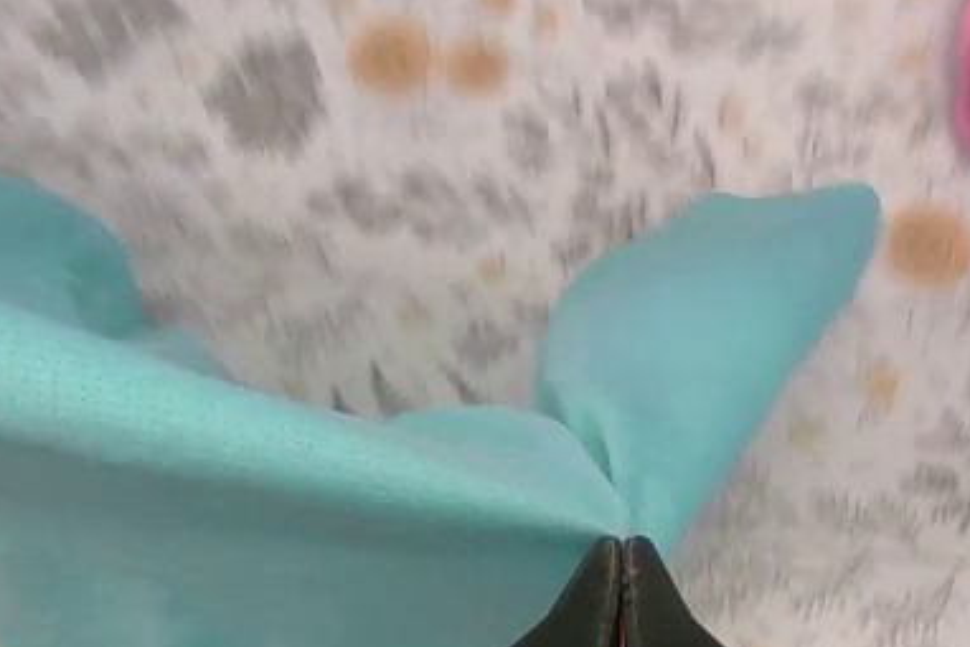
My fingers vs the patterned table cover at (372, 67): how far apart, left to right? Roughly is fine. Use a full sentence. Measured sideways from the fingers, the position of the patterned table cover is 0.12 metres to the left.
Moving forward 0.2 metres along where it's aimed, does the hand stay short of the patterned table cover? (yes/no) Yes.
